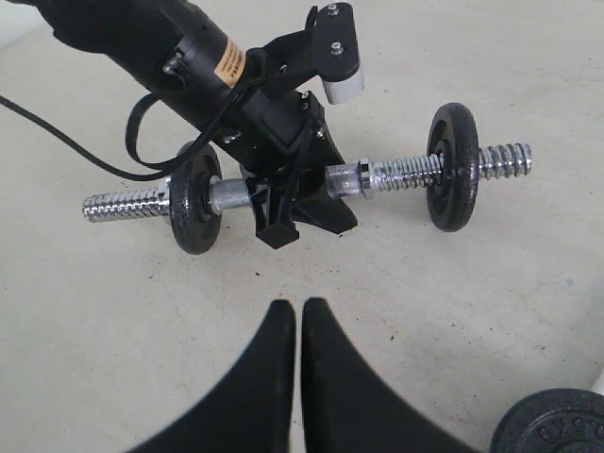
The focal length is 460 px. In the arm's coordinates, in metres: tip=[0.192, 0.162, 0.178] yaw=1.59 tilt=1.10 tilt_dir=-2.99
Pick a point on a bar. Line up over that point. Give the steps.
Bar: at (396, 172)
Where the gripper would land: below the picture
Gap right in the picture ≈ 0.040 m
Gap up in the picture ≈ 0.170 m
Picture right, in the arm's axes = (cos(yaw), sin(yaw)) = (cos(1.59), sin(1.59)) = (-0.019, 1.000)
Picture up, in the arm's axes = (-sin(yaw), cos(yaw)) = (-1.000, -0.019)
Move = gap right * picture right + gap up * picture up = 0.040 * (-0.019, 1.000) + 0.170 * (-1.000, -0.019) = (-0.171, 0.037) m
Goal = tip + move = (0.192, 0.162) + (-0.171, 0.037) = (0.021, 0.199) m
Length of the move = sqrt((-0.171)^2 + 0.037^2) = 0.175 m
Lined up already (within 0.02 m)? 0.175 >= 0.02, so no
